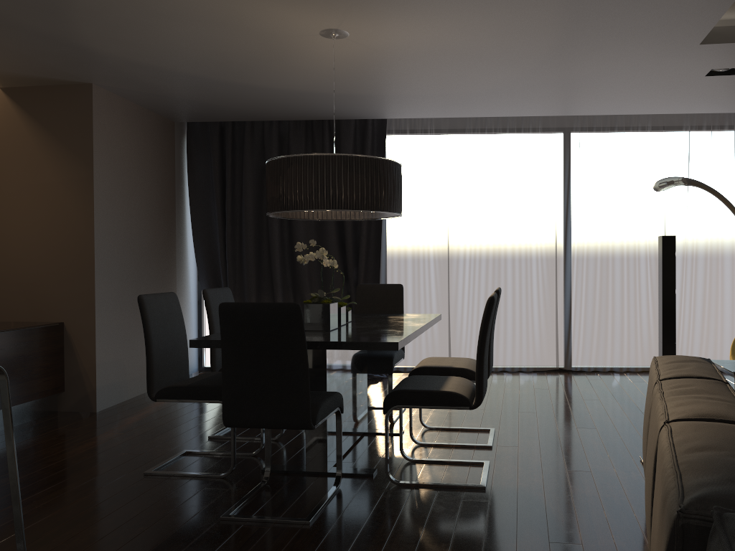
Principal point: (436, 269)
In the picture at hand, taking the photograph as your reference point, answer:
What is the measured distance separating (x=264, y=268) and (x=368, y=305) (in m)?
1.93

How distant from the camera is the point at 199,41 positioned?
153 inches

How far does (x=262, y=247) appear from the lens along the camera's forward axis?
20.9 ft

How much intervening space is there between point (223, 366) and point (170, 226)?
3.71 meters

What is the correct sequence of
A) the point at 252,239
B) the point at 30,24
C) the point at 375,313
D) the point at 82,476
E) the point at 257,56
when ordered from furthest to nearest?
the point at 252,239
the point at 375,313
the point at 257,56
the point at 30,24
the point at 82,476

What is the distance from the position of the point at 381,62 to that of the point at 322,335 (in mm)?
2075

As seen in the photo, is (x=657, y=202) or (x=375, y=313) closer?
(x=375, y=313)

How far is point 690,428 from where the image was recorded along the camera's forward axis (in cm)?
173

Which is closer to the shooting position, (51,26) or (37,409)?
(51,26)

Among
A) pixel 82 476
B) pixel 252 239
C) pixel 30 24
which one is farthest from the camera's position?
pixel 252 239

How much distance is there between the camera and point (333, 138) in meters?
6.35

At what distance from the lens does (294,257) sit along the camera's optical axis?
6318mm

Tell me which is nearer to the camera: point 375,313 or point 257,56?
point 257,56

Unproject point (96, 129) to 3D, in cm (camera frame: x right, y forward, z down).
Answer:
(-260, 483, -107)

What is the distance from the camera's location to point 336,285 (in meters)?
6.34

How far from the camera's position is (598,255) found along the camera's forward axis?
6.40m

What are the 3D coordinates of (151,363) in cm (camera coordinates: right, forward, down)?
(-153, 338, 50)

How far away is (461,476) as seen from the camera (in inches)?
132

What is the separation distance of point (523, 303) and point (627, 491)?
11.2 feet

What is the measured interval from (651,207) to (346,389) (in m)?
4.00

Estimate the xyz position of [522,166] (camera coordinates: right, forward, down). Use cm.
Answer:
(87, 644, -105)

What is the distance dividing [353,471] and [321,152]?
374 centimetres

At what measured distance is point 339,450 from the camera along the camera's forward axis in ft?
10.6
